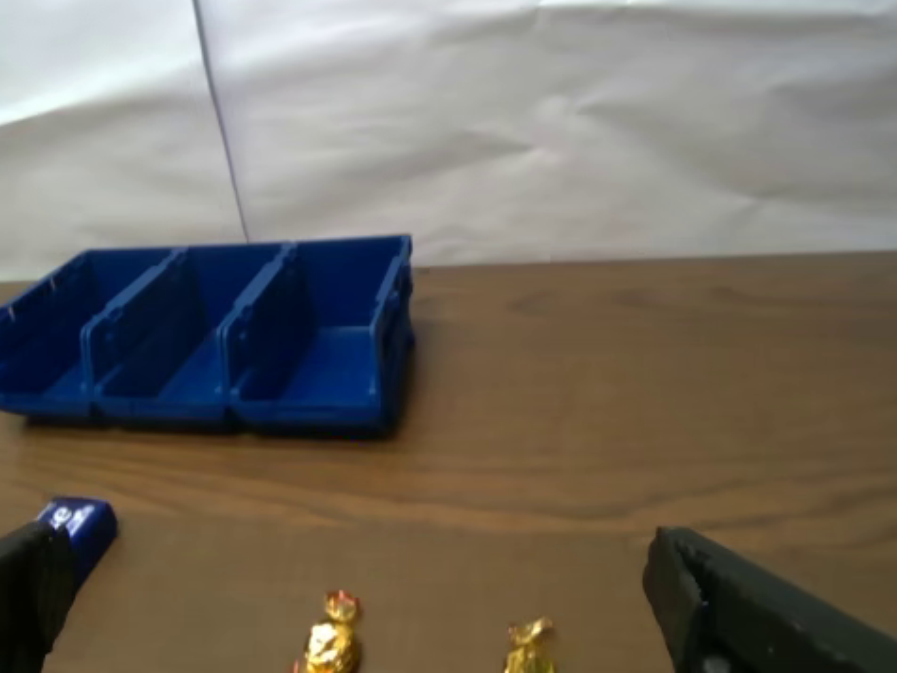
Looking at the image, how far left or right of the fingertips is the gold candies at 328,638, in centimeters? Left 1.8 cm
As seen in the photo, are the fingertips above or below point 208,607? Above
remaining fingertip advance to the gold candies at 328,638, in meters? 0.097 m
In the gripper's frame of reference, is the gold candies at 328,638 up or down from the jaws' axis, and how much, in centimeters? Down 16.2 cm
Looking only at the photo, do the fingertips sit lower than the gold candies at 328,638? No
